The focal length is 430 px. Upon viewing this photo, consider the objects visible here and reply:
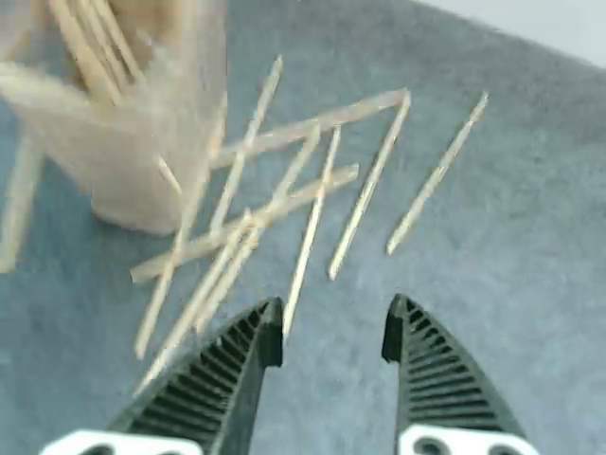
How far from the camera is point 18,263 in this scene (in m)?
0.33

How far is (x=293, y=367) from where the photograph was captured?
0.31 metres

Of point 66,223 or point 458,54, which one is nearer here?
point 66,223

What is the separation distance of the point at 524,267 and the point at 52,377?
37.2 cm

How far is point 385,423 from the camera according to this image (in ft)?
0.99

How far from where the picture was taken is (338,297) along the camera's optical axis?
34.1 cm

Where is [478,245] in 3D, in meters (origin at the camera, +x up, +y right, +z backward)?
(-0.016, 0.140, -0.374)

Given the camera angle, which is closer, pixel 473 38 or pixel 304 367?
pixel 304 367

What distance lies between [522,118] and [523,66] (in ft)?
0.26

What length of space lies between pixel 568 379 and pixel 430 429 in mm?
318

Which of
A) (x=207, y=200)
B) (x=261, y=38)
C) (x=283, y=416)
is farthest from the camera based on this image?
(x=261, y=38)

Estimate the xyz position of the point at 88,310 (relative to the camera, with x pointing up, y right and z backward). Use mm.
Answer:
(-62, -169, -316)

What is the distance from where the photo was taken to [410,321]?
11.6 centimetres

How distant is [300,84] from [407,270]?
8.74 inches

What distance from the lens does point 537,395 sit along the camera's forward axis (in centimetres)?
32.2

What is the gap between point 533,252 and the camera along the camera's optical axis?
1.234 feet

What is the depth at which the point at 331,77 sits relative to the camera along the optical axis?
1.478 feet

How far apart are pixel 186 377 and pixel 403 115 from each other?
0.39 metres

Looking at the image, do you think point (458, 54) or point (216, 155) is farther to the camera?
point (458, 54)

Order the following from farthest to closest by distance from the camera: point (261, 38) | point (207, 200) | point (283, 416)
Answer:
point (261, 38)
point (207, 200)
point (283, 416)

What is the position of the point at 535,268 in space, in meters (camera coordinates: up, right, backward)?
(-0.036, 0.187, -0.369)

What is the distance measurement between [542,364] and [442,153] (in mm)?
204

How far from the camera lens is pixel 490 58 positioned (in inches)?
19.17
